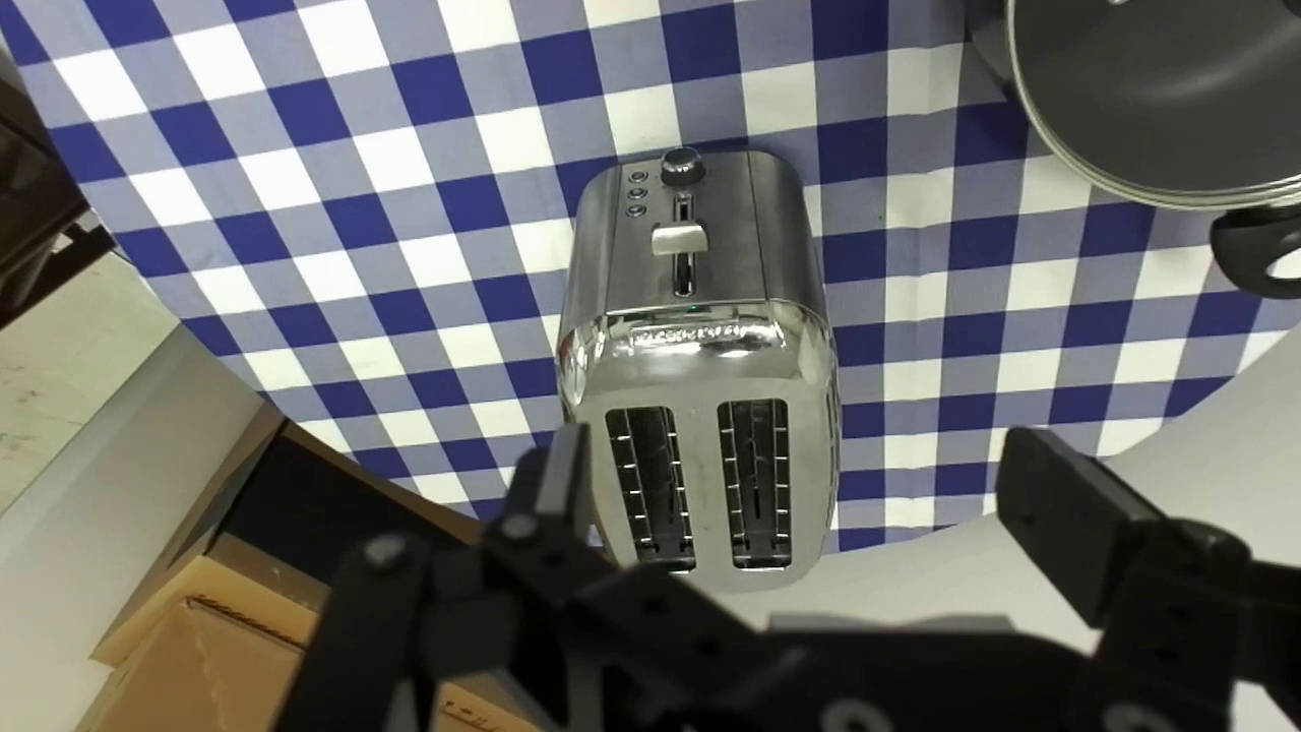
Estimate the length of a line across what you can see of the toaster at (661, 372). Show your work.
Physical size: about 14.2 cm
Endpoints: (558, 381), (835, 359)
Apparent size = sqrt((835 - 558)^2 + (381 - 359)^2) = 278 px
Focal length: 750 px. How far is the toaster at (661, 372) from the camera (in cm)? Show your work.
Depth = focal length * physical size / apparent size = 750 * 14.2 / 278 = 38.3 cm
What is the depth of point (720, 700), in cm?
7.7
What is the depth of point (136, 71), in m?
0.48
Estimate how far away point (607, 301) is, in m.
0.38
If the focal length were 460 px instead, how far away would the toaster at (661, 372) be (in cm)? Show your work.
Depth = focal length * physical size / apparent size = 460 * 14.2 / 278 = 23.5 cm
